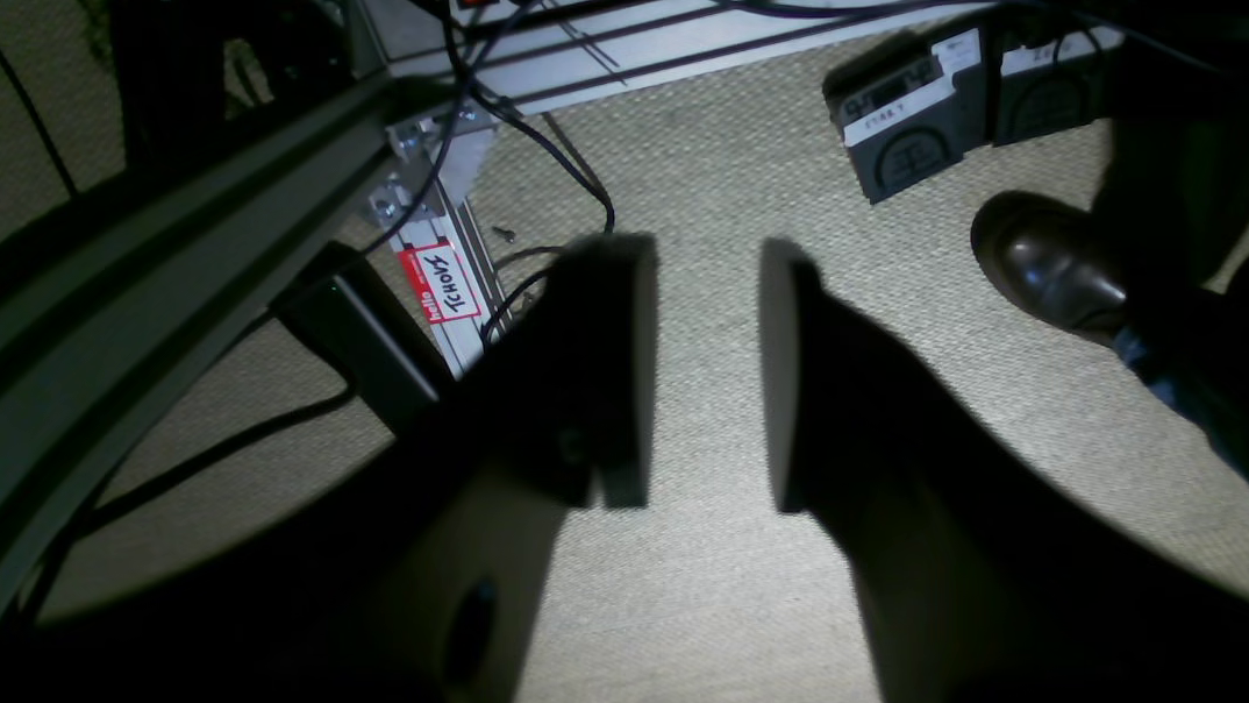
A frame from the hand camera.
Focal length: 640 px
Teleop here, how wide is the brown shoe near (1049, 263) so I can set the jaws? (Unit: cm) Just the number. 11.5
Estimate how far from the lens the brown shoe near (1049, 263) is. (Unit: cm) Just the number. 63.5
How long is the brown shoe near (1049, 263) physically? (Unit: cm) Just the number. 16.6
